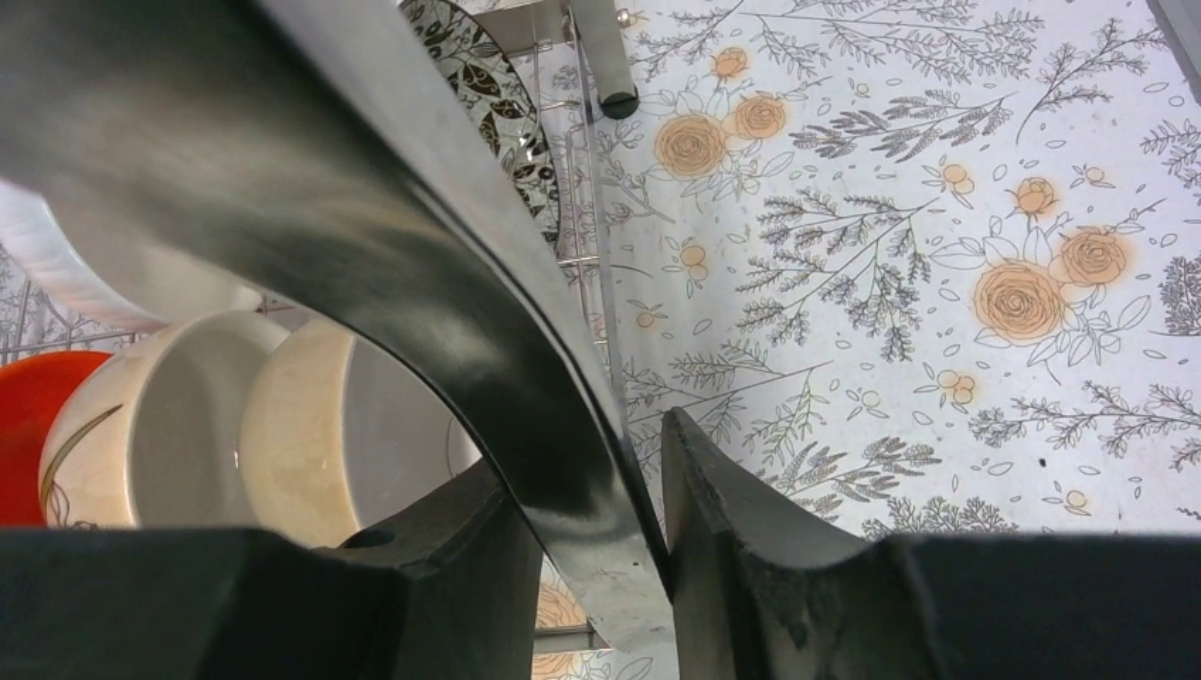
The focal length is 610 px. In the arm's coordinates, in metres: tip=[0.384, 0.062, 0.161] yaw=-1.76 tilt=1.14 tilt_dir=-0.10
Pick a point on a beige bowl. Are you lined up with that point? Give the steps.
Beige bowl: at (356, 442)
Spot straight below the gripper: (603, 422)
Offset right in the picture ~ -0.076 m
Offset up in the picture ~ -0.002 m
Picture right, in the arm's axes = (cos(yaw), sin(yaw)) = (cos(-1.76), sin(-1.76)) = (-0.188, -0.982)
Picture up, in the arm's axes = (-sin(yaw), cos(yaw)) = (0.982, -0.188)
Move = offset right * picture right + offset up * picture up = -0.076 * (-0.188, -0.982) + (-0.002) * (0.982, -0.188) = (0.012, 0.075) m
Target = tip + move = (0.384, 0.062) + (0.012, 0.075) = (0.396, 0.137) m
Length of the move = sqrt(0.012**2 + 0.075**2) = 0.076 m
Lined up (within 0.02 m)? 0.076 >= 0.02, so no
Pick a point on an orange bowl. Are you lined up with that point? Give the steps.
Orange bowl: at (38, 378)
Spot straight below the gripper: (603, 422)
Offset right in the picture ~ -0.235 m
Offset up in the picture ~ 0.028 m
Picture right, in the arm's axes = (cos(yaw), sin(yaw)) = (cos(-1.76), sin(-1.76)) = (-0.188, -0.982)
Picture up, in the arm's axes = (-sin(yaw), cos(yaw)) = (0.982, -0.188)
Move = offset right * picture right + offset up * picture up = -0.235 * (-0.188, -0.982) + 0.028 * (0.982, -0.188) = (0.072, 0.226) m
Target = tip + move = (0.384, 0.062) + (0.072, 0.226) = (0.456, 0.288) m
Length of the move = sqrt(0.072**2 + 0.226**2) = 0.237 m
Lined up (within 0.02 m)? 0.237 >= 0.02, so no
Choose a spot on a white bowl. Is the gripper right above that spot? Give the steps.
White bowl: at (139, 454)
Spot straight below the gripper: (603, 422)
Offset right in the picture ~ -0.143 m
Offset up in the picture ~ -0.005 m
Picture right, in the arm's axes = (cos(yaw), sin(yaw)) = (cos(-1.76), sin(-1.76)) = (-0.188, -0.982)
Picture up, in the arm's axes = (-sin(yaw), cos(yaw)) = (0.982, -0.188)
Move = offset right * picture right + offset up * picture up = -0.143 * (-0.188, -0.982) + (-0.005) * (0.982, -0.188) = (0.022, 0.141) m
Target = tip + move = (0.384, 0.062) + (0.022, 0.141) = (0.406, 0.203) m
Length of the move = sqrt(0.022**2 + 0.141**2) = 0.143 m
Lined up (within 0.02 m)? 0.143 >= 0.02, so no
